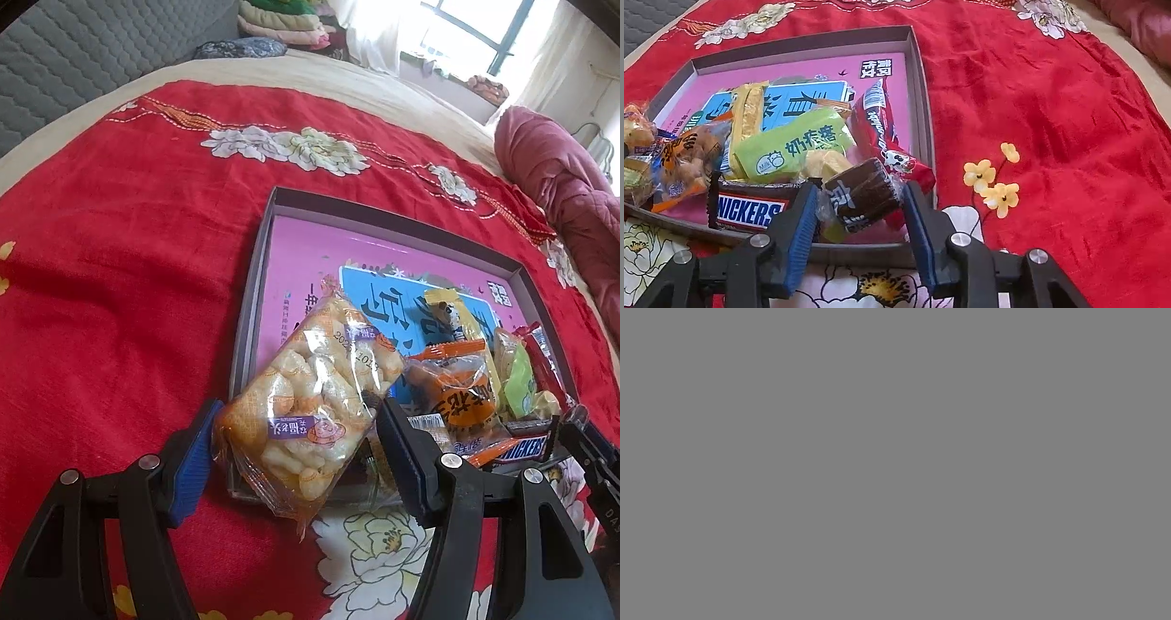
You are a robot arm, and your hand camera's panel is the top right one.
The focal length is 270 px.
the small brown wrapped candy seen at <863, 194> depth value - 11 centimetres
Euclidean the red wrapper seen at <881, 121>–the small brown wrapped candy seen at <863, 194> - 7 centimetres
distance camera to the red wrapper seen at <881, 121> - 17 centimetres
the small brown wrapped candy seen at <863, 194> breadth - 3 centimetres
